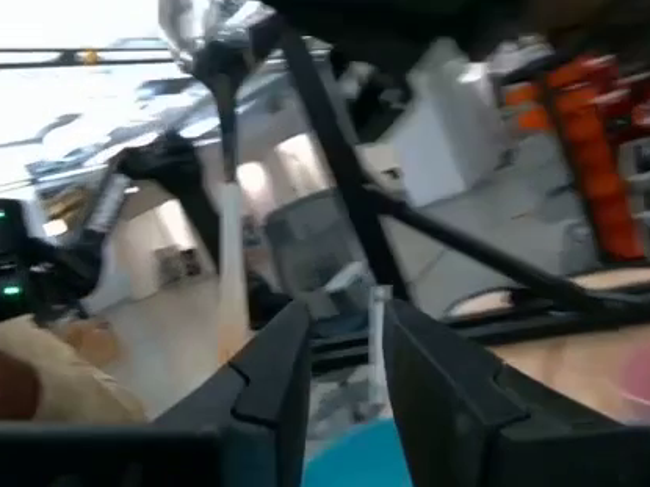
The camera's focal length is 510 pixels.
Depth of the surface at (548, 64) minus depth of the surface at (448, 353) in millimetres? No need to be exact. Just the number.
2122
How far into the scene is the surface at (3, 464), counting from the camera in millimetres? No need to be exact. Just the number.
34
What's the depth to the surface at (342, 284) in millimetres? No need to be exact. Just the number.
2167
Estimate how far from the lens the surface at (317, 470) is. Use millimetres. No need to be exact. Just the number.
369
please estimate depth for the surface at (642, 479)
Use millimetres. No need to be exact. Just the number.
39
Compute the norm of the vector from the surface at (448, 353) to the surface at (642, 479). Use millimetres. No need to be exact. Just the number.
41
